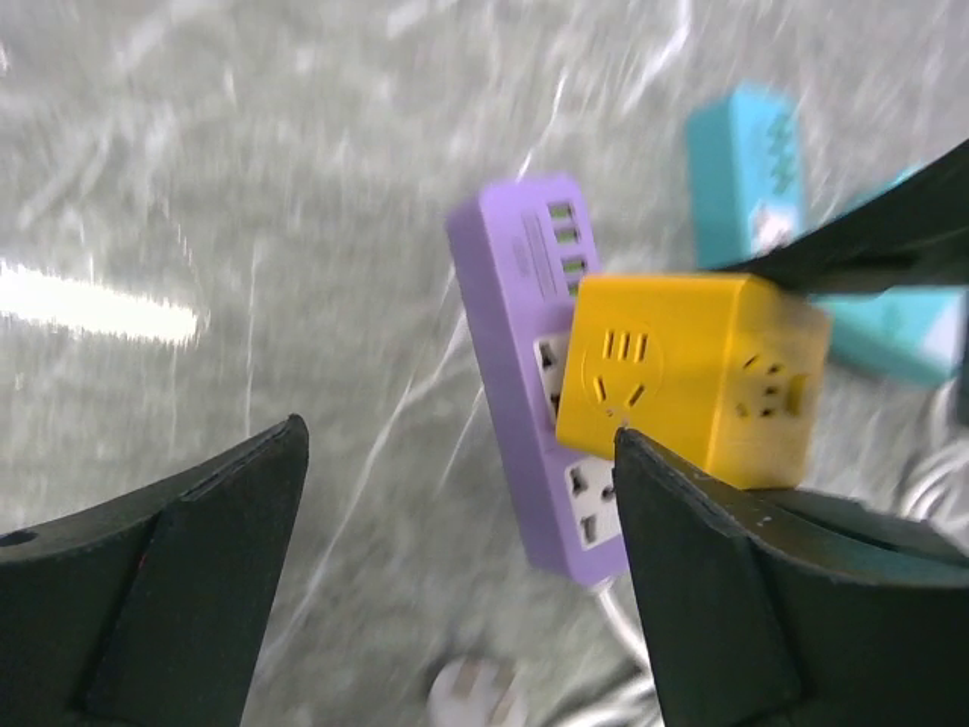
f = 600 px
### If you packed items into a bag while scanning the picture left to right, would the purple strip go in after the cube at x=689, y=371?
no

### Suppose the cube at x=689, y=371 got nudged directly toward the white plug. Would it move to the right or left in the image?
left

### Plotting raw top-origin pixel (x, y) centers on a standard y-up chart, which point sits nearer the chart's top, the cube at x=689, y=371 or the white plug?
the white plug

